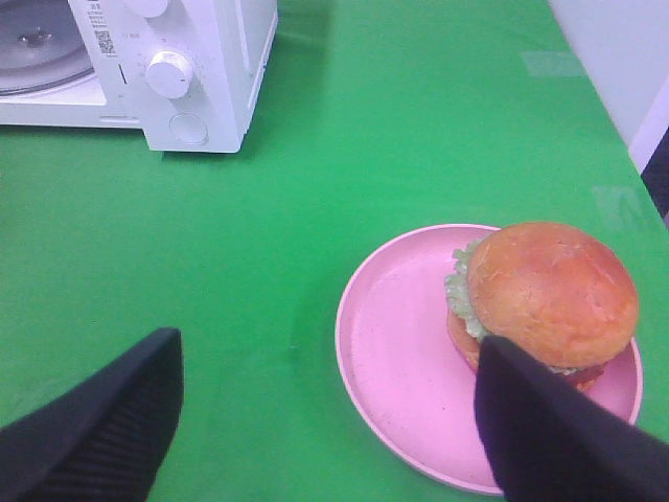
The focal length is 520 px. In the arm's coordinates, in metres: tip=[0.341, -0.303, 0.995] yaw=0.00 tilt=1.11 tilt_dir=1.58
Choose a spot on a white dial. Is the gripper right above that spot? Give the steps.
White dial: pixel (170, 70)
Going straight down, the gripper lands: below the image
Error right in the image ≈ -0.133 m
Error up in the image ≈ 0.337 m
Image right, in the arm's axes = (cos(yaw), sin(yaw)) = (cos(0.00), sin(0.00)) = (1.000, 0.000)
Image up, in the arm's axes = (-sin(yaw), cos(yaw)) = (0.000, 1.000)
Move = error right × image right + error up × image up = -0.133 × (1.000, 0.000) + 0.337 × (0.000, 1.000) = (-0.133, 0.337) m
Goal = tip + move = (0.341, -0.303) + (-0.133, 0.337) = (0.208, 0.034) m
Length of the move = √((-0.133)² + 0.337²) = 0.362 m
Lined up (within 0.02 m)? 0.362 ≥ 0.02, so no
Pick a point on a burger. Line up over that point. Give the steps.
Burger: pixel (539, 284)
Going straight down, the gripper lands: below the image
Error right in the image ≈ 0.119 m
Error up in the image ≈ 0.123 m
Image right, in the arm's axes = (cos(yaw), sin(yaw)) = (cos(0.00), sin(0.00)) = (1.000, 0.000)
Image up, in the arm's axes = (-sin(yaw), cos(yaw)) = (0.000, 1.000)
Move = error right × image right + error up × image up = 0.119 × (1.000, 0.000) + 0.123 × (0.000, 1.000) = (0.119, 0.123) m
Goal = tip + move = (0.341, -0.303) + (0.119, 0.123) = (0.460, -0.180) m
Length of the move = √(0.119² + 0.123²) = 0.171 m
Already lined up (within 0.02 m)? 0.171 ≥ 0.02, so no
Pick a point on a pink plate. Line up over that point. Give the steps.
Pink plate: pixel (408, 381)
Going straight down, the gripper lands: below the image
Error right in the image ≈ 0.051 m
Error up in the image ≈ 0.111 m
Image right, in the arm's axes = (cos(yaw), sin(yaw)) = (cos(0.00), sin(0.00)) = (1.000, 0.000)
Image up, in the arm's axes = (-sin(yaw), cos(yaw)) = (0.000, 1.000)
Move = error right × image right + error up × image up = 0.051 × (1.000, 0.000) + 0.111 × (0.000, 1.000) = (0.051, 0.111) m
Goal = tip + move = (0.341, -0.303) + (0.051, 0.111) = (0.392, -0.192) m
Length of the move = √(0.051² + 0.111²) = 0.122 m
Already lined up (within 0.02 m)? 0.122 ≥ 0.02, so no
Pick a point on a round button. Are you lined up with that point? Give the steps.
Round button: pixel (186, 126)
Going straight down, the gripper lands: below the image
Error right in the image ≈ -0.137 m
Error up in the image ≈ 0.353 m
Image right, in the arm's axes = (cos(yaw), sin(yaw)) = (cos(0.00), sin(0.00)) = (1.000, 0.000)
Image up, in the arm's axes = (-sin(yaw), cos(yaw)) = (0.000, 1.000)
Move = error right × image right + error up × image up = -0.137 × (1.000, 0.000) + 0.353 × (0.000, 1.000) = (-0.137, 0.353) m
Goal = tip + move = (0.341, -0.303) + (-0.137, 0.353) = (0.204, 0.050) m
Length of the move = √((-0.137)² + 0.353²) = 0.379 m
Lined up (within 0.02 m)? 0.379 ≥ 0.02, so no
